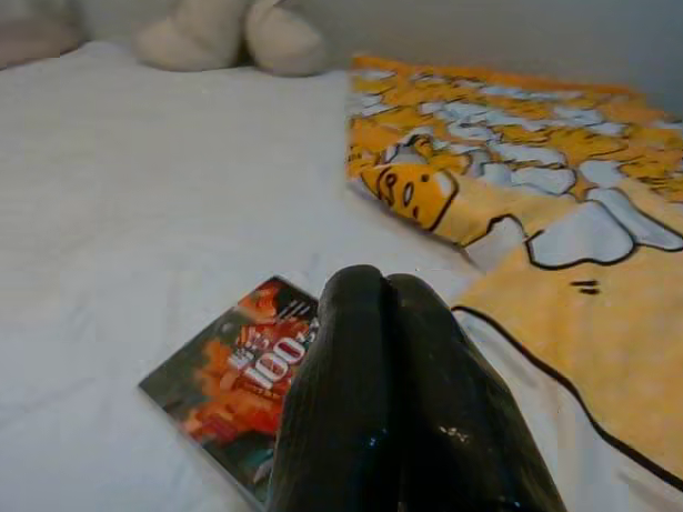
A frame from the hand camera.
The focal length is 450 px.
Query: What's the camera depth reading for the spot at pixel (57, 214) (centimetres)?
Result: Maybe 50.4 centimeters.
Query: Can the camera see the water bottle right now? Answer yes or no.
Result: No.
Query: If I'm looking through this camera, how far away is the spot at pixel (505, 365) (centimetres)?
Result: About 33.1 centimeters from the camera.
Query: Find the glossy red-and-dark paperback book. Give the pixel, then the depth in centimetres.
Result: (239, 375), 32.1 centimeters
